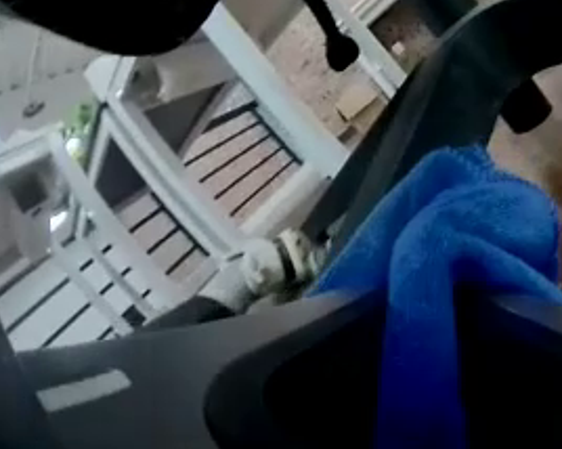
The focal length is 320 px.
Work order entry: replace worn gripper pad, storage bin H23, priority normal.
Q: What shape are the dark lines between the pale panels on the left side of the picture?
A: They are thin, straight stripes running roughly parallel to one another.
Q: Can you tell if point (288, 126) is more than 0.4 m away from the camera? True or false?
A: True
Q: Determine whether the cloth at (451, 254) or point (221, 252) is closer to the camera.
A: The cloth at (451, 254)
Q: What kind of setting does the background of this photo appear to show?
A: It appears to be an indoor space with white framed structures.
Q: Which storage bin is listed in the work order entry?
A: H23
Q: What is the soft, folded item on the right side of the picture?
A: A blue cloth
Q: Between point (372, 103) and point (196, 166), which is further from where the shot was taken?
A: Point (196, 166)
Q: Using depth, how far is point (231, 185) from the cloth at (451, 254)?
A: 2.92 m
